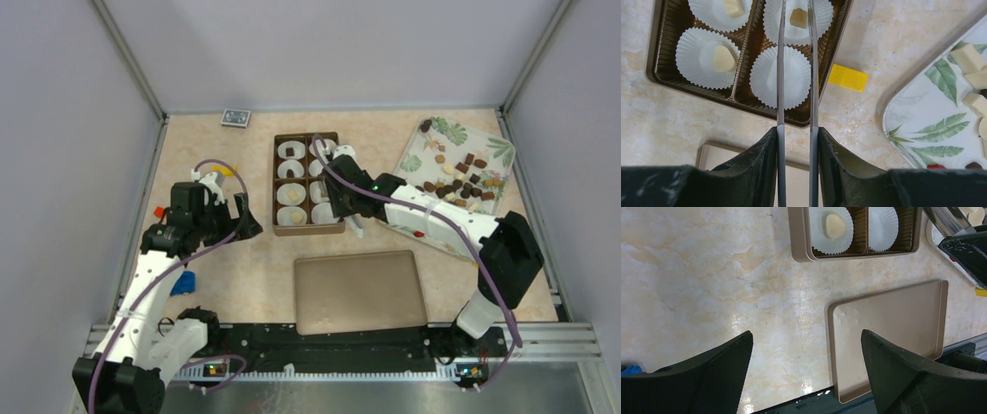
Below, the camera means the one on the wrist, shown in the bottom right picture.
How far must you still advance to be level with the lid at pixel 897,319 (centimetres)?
roughly 16.4 centimetres
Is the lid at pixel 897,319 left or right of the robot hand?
right
